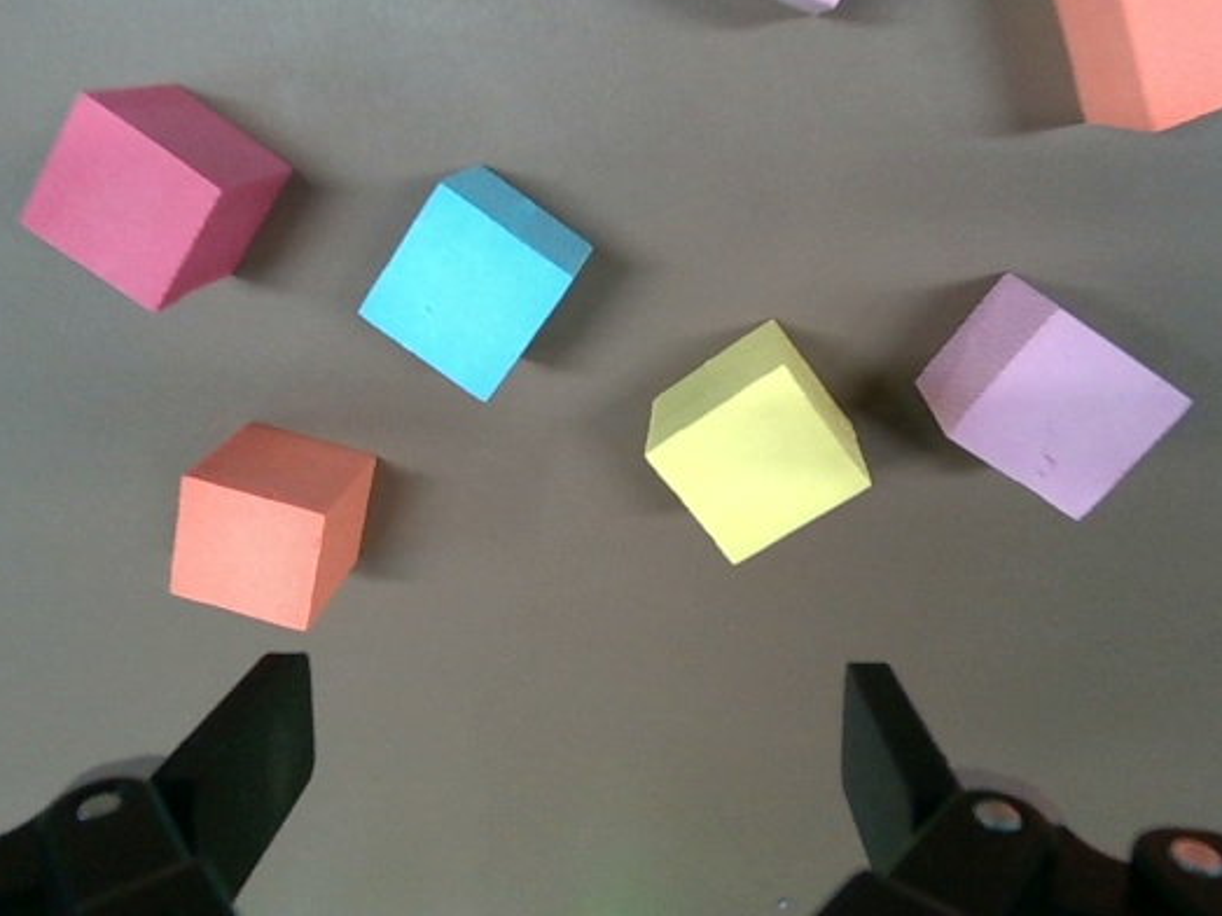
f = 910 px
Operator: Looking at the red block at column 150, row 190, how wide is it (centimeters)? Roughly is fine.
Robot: approximately 8 centimeters
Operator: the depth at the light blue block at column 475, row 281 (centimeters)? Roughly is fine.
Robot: approximately 33 centimeters
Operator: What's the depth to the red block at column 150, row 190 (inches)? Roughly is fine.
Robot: approximately 13 inches
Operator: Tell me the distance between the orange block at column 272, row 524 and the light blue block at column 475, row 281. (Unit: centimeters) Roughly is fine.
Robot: approximately 14 centimeters
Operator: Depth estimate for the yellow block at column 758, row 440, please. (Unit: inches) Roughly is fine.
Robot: approximately 13 inches
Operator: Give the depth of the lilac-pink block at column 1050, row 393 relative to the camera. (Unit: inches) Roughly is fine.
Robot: approximately 13 inches
